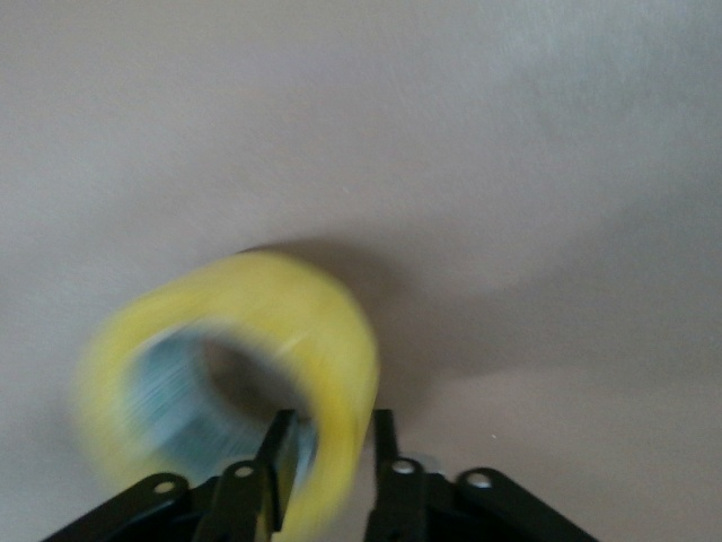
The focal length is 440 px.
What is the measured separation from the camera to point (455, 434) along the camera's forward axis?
21.8 cm

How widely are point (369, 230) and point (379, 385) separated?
3.05 inches

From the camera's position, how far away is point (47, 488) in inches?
10.70

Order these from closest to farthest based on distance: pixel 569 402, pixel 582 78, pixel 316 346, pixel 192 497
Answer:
pixel 192 497, pixel 316 346, pixel 582 78, pixel 569 402

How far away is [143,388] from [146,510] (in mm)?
75

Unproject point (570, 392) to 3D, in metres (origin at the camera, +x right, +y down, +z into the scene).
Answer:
(0.098, 0.056, 0.205)

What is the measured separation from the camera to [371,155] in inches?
7.63

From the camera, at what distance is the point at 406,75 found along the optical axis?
0.604 ft

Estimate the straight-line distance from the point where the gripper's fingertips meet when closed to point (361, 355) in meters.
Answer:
0.031

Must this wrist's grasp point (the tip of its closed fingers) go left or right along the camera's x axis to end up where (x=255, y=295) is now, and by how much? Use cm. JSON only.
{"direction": "left", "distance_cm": 2.8}

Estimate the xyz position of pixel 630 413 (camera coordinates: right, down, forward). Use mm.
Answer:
(125, 66, 202)

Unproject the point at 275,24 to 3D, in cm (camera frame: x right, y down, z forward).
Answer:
(-3.8, -10.7, 18.7)

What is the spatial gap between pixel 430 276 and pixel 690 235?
0.110 meters

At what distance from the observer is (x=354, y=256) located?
20.5 cm

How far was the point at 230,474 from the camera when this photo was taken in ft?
0.376

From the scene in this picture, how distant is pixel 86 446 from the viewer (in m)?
0.261

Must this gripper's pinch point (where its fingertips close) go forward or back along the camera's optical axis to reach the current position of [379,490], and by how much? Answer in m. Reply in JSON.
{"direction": "back", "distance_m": 0.057}

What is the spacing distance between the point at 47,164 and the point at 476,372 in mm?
238

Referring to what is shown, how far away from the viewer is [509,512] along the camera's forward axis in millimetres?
96

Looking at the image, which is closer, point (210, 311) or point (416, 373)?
point (210, 311)

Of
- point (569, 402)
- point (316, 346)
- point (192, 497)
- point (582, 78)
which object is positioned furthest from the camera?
point (569, 402)

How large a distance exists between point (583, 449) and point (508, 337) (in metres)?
0.069

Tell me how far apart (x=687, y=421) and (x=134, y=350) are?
0.781 ft

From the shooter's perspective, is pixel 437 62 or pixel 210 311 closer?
pixel 210 311

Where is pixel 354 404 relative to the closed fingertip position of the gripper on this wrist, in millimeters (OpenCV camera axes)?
(8, -14, -13)

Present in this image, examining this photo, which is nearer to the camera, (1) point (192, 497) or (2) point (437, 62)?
(1) point (192, 497)

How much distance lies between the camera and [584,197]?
0.184 m
